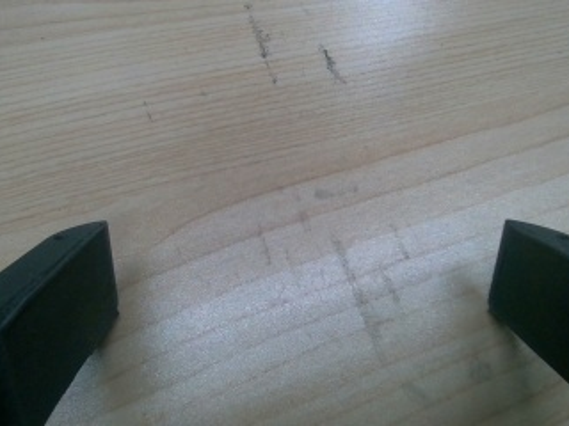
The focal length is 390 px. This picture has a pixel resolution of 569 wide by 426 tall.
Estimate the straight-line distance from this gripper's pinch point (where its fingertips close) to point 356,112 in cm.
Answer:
4.6

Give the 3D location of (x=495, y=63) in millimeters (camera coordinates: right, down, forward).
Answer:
(73, -52, 138)

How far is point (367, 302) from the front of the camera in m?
0.10

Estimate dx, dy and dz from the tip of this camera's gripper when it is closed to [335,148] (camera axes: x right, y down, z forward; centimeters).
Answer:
(1.2, -2.7, 0.5)

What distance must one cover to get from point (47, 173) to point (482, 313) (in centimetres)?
12.7

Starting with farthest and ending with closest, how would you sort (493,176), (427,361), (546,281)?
(493,176) > (427,361) > (546,281)

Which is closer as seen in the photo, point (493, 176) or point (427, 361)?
point (427, 361)

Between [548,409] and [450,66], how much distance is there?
0.11 meters

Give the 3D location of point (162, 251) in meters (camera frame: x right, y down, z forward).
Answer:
(-0.033, 0.010, 0.102)

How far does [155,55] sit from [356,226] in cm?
9.2

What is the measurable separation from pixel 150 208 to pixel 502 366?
9.9 centimetres

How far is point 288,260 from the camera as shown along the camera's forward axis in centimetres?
10.3

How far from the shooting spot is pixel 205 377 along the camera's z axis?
8.9cm

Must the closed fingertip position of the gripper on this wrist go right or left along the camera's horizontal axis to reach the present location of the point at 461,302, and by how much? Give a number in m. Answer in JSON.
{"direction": "right", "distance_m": 0.042}

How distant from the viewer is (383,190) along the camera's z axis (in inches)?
4.48

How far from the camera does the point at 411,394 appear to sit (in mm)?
90

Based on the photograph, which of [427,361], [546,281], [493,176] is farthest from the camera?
[493,176]

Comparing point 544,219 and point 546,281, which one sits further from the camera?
point 544,219

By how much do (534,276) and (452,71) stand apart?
86 millimetres

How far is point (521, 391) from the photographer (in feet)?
0.30

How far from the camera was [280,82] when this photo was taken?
0.13 m

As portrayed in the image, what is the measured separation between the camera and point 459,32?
144 millimetres

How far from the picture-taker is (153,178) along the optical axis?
0.367 ft

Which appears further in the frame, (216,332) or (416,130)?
(416,130)

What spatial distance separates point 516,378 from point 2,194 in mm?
144

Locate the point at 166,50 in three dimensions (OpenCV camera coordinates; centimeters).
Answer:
(-4.2, -5.8, 13.4)

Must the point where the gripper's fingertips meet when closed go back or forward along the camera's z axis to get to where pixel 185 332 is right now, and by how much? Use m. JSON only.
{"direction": "back", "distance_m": 0.020}
